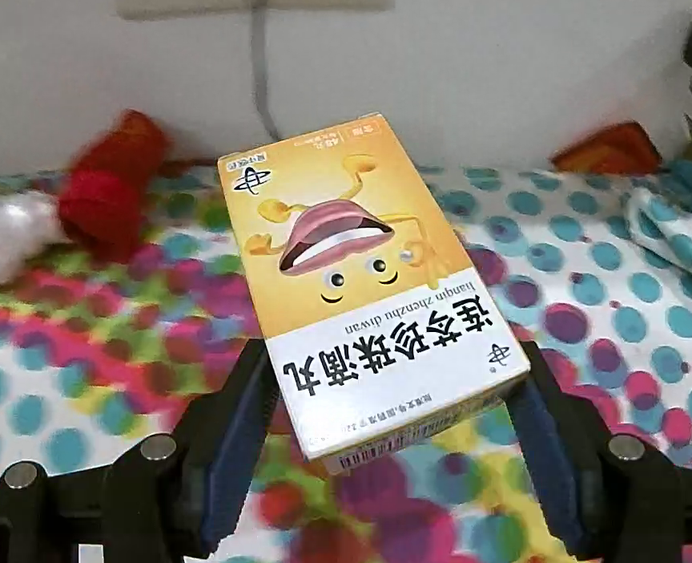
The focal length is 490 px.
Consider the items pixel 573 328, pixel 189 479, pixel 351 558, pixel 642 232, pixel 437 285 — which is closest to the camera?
pixel 189 479

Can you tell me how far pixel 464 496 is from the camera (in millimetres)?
195

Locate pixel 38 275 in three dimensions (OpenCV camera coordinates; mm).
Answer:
(-197, 2, 273)

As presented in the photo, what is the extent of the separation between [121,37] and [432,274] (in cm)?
27.8

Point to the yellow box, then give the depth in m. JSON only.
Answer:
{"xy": [354, 275], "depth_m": 0.108}

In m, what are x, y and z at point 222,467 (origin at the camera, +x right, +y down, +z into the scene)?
(-0.021, 0.031, 0.077)

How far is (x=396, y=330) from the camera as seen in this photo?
0.332ft

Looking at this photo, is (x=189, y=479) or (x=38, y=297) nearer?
(x=189, y=479)

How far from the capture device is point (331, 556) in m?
0.181

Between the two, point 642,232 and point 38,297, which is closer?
point 38,297

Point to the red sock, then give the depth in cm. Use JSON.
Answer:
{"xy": [106, 195], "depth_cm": 25.4}

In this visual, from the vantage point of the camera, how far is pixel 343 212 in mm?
117

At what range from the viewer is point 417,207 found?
118mm

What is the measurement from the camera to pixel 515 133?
0.327 meters

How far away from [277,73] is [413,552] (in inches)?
10.92

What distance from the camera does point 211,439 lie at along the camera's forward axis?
0.266 ft

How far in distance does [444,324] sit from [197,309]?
0.190 metres

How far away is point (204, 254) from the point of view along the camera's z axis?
287mm

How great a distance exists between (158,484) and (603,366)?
0.763ft
